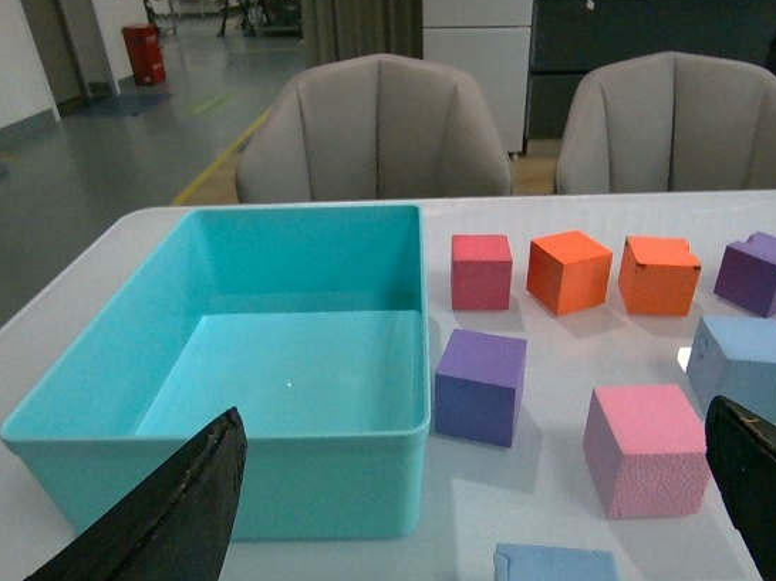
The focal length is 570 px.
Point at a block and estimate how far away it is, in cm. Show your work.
Pixel: (643, 445)
Edge pixels: (644, 385), (648, 515)
Size in the image = √((648 − 644)² + (515 − 385)²) = 130 px
Real size ≈ 8.3 cm
Depth = focal length × real size / size in the image = 570 × 8.3 / 130 = 36.4 cm
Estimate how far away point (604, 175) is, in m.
0.961
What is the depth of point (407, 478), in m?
0.321
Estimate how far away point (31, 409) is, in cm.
33.0
